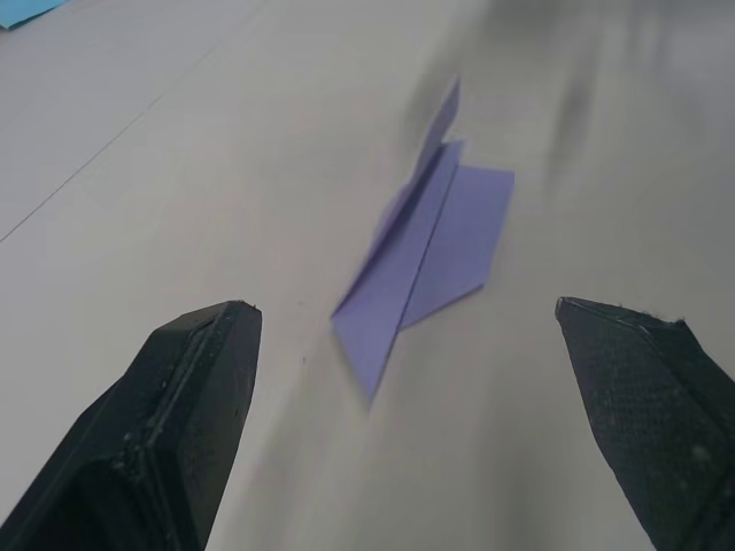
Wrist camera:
> Please tell me the depth of pixel (214,348) as seen from the camera. Answer in a sentence.
That's 2.8 inches.
> How far away does pixel (224,318) sit from the point where this was shot? Tell me briefly.
3.2 inches or so.
> Which one is deeper in the image, pixel (195,425) or pixel (312,452)? Tell me briefly.
pixel (312,452)
> distance pixel (214,348) and pixel (202,316)
Tell me briefly.
roughly 0.5 inches
